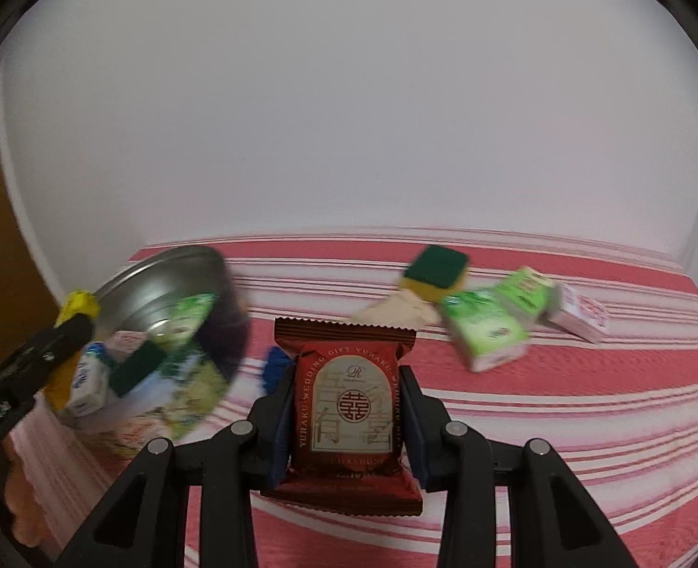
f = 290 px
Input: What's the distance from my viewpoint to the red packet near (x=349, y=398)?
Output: 93 mm
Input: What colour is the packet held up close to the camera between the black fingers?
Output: Red
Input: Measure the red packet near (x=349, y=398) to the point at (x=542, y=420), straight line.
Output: 175 mm
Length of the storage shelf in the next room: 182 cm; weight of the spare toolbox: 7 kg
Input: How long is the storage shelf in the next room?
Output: It is 182 cm long.
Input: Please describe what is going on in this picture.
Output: A black gripper holds a shiny wrapped packet over a table with a striped cloth, with a metal bowl of items on the left and a sponge and small packages further back.
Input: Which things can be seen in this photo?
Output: A wrapped packet in a black gripper, a metal bowl holding several items, a sponge, some small boxes and packets, and a striped cloth.
